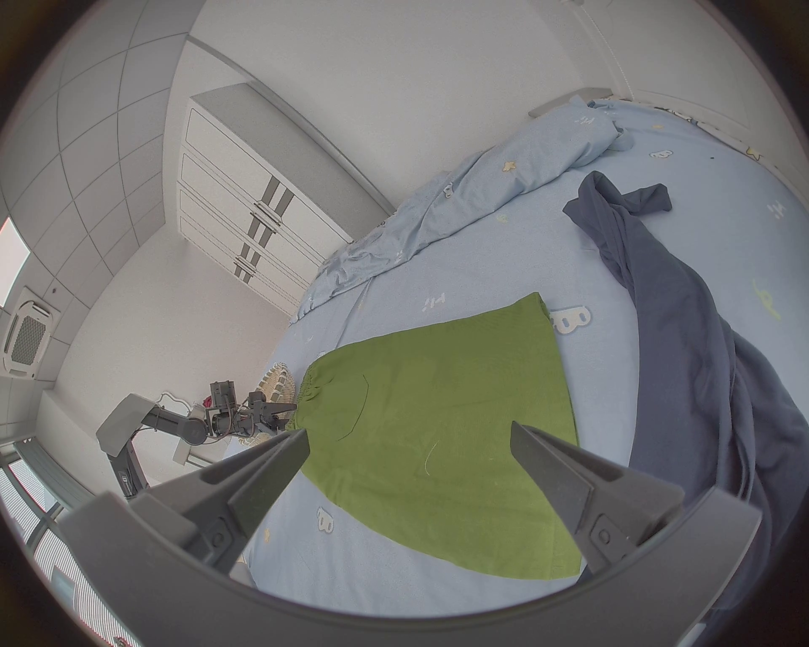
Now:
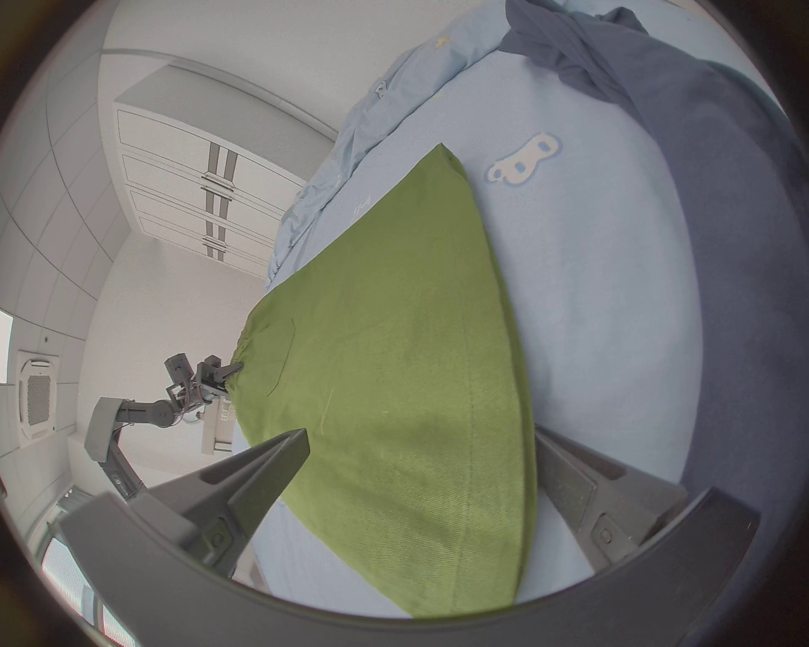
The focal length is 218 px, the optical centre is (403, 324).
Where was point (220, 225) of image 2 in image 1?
[256, 251]
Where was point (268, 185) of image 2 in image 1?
[314, 230]
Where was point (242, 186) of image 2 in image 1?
[289, 224]
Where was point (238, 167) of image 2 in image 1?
[291, 206]
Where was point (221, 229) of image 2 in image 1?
[256, 255]
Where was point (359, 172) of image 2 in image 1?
[421, 259]
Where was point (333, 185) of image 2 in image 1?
[392, 260]
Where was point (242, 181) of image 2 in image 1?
[291, 220]
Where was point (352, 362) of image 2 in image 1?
[449, 427]
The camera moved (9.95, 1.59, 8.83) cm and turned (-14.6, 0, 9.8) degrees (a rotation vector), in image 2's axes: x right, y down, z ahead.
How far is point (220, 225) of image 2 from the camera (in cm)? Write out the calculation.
In image 1: (256, 251)
Lens distortion: too large to triangulate
Estimated depth ≈ 135.1 cm
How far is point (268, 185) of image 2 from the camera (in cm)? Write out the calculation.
In image 1: (314, 230)
Lens distortion: too large to triangulate
Estimated depth ≈ 103.9 cm
